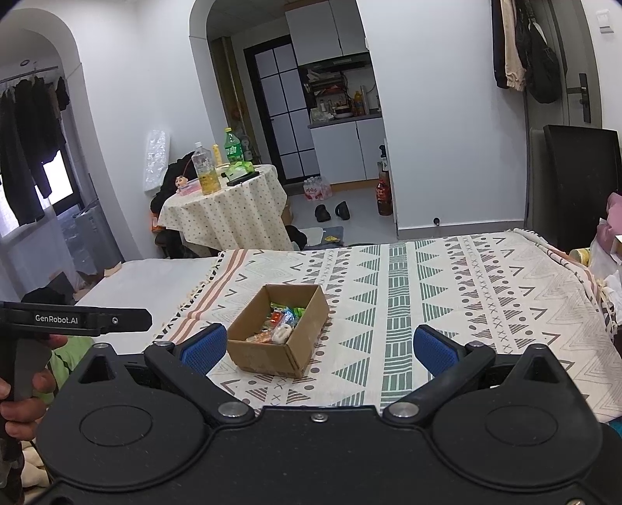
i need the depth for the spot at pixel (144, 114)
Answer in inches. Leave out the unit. 63.2
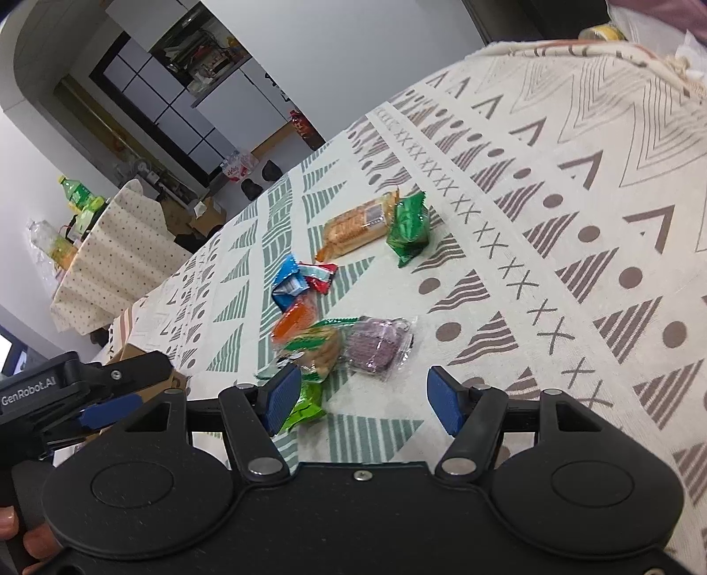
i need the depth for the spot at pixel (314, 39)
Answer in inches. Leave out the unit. 40.0
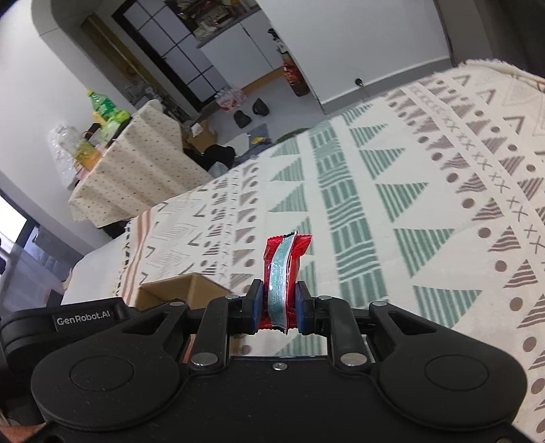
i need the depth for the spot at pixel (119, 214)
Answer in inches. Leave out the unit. 33.0
